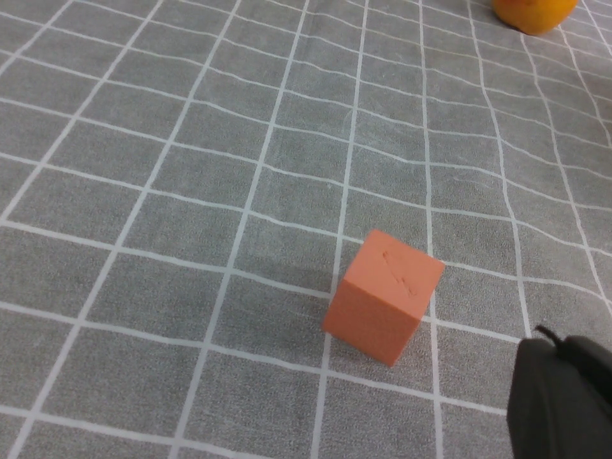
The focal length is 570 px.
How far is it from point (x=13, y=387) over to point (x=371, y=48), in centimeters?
34.0
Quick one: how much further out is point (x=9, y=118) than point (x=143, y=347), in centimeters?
7.0
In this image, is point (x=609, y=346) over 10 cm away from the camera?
Yes
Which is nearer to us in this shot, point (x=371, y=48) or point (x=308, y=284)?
point (x=308, y=284)
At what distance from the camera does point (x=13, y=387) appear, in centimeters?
20.6
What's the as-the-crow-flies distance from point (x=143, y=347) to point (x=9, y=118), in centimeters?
15.0
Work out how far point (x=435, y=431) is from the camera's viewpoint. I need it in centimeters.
23.1
